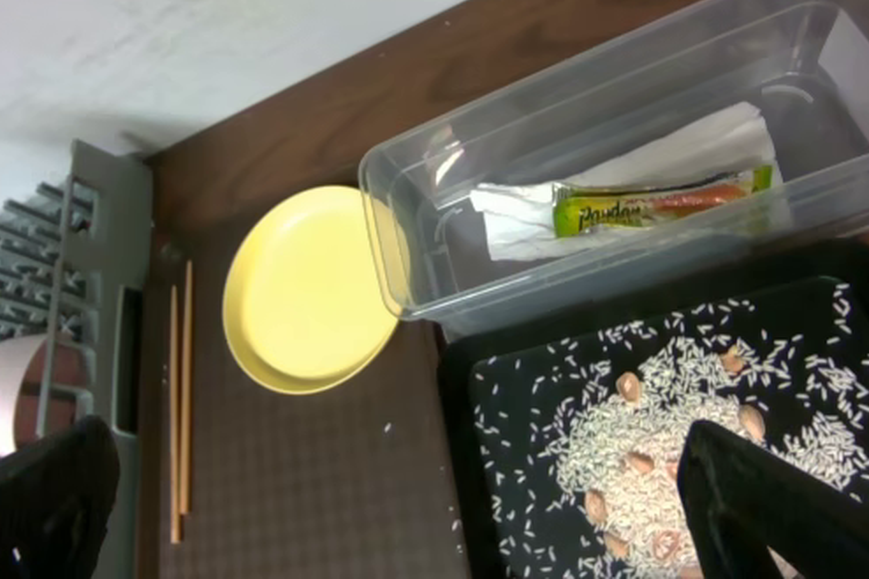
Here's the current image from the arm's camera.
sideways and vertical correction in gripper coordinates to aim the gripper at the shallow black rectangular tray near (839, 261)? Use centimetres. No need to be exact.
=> right by 27, then down by 7
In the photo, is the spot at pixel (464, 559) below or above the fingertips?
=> below
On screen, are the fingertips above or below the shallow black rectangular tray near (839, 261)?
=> below
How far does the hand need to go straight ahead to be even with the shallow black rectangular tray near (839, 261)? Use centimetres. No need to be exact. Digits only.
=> 24
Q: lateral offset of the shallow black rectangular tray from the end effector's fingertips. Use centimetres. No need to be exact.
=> right by 27
